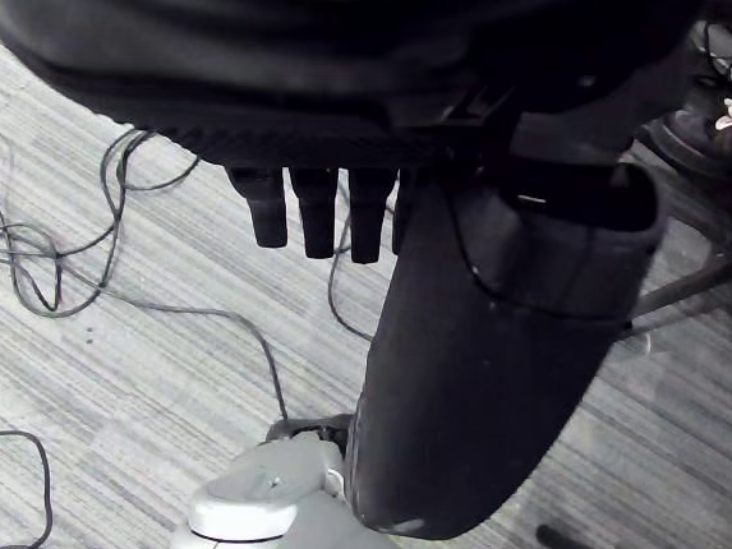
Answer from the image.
How far would I have to move to get from the surface at (109,309) to the surface at (211,215) in a straight line? Answer: 0.203 meters
Now find how far the surface at (391,416) is from the surface at (562,404). Answer: 0.036 meters
Which sits in front relative to the camera, the surface at (109,309) or the surface at (562,404)? Answer: the surface at (562,404)
What's the front-to-back distance from the surface at (482,300) to the surface at (211,215), relative to the camera? Answer: 0.569 meters
